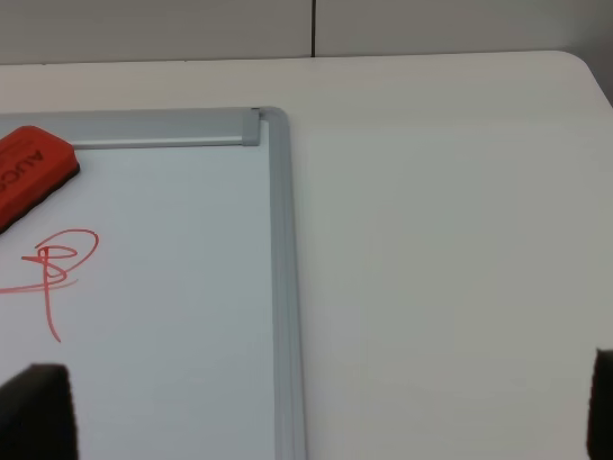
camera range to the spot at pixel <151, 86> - 24.5 inches
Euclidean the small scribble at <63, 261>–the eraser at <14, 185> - 3.0 inches
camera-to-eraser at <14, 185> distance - 20.0 inches
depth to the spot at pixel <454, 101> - 23.8 inches
